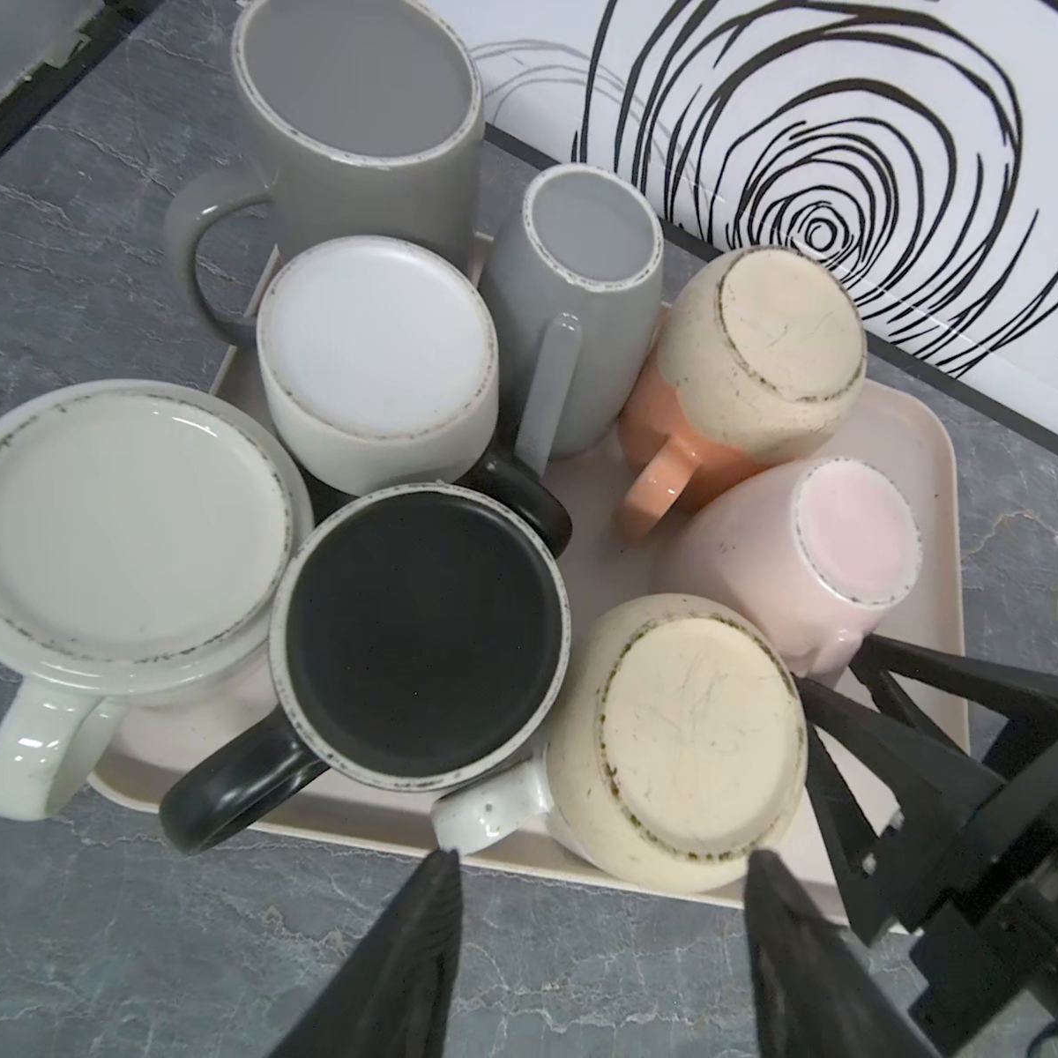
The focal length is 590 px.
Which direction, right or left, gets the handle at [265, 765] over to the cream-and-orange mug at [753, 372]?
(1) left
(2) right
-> (2) right
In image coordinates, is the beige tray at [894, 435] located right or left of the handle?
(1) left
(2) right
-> (2) right
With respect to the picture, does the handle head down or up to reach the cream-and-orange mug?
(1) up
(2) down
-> (1) up
